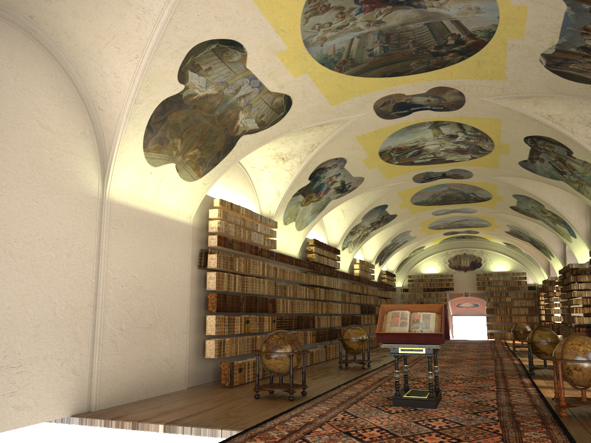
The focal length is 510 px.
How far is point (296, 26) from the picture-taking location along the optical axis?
391 inches

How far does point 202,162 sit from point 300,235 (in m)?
8.11

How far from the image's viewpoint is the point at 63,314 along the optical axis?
9.05 m

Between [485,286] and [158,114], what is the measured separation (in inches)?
1286

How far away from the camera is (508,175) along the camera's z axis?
19.8m

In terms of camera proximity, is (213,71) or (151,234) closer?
(213,71)

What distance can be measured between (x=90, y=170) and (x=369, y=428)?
692cm

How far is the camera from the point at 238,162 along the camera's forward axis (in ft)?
52.2

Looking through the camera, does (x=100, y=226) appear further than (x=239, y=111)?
No

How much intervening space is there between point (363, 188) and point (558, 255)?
14278 mm

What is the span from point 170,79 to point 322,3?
3207 millimetres

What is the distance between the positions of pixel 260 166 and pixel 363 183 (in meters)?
5.40

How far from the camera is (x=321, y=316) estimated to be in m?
20.9

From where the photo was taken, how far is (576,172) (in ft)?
51.7

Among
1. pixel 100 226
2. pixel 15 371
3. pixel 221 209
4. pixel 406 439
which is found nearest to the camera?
pixel 406 439

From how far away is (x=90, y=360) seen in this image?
31.5ft

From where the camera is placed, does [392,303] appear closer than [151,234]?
No

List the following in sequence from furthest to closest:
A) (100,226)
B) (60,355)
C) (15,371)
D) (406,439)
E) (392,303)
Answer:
(392,303) > (100,226) > (60,355) > (15,371) > (406,439)

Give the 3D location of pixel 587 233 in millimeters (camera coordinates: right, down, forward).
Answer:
(11943, 65, 20907)

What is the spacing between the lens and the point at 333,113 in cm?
1388

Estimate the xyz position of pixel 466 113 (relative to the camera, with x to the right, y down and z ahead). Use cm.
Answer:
(485, -335, 1455)

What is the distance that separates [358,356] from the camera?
22.0 m

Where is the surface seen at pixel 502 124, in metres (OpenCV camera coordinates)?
(5.96, -3.10, 14.74)
